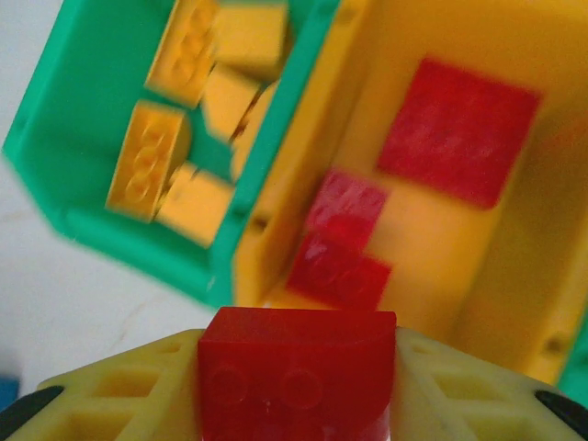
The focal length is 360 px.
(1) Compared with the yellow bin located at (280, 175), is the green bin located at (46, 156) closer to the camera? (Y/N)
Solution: N
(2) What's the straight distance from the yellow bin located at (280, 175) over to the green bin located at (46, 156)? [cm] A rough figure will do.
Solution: 12 cm
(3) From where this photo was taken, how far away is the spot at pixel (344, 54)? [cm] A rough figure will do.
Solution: 14 cm
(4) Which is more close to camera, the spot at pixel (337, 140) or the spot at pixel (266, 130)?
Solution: The spot at pixel (266, 130)
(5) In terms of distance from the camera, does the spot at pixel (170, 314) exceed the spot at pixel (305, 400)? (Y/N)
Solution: Y
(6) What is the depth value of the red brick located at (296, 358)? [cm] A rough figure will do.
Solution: 8 cm
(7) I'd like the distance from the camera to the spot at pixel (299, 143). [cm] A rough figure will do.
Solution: 14 cm
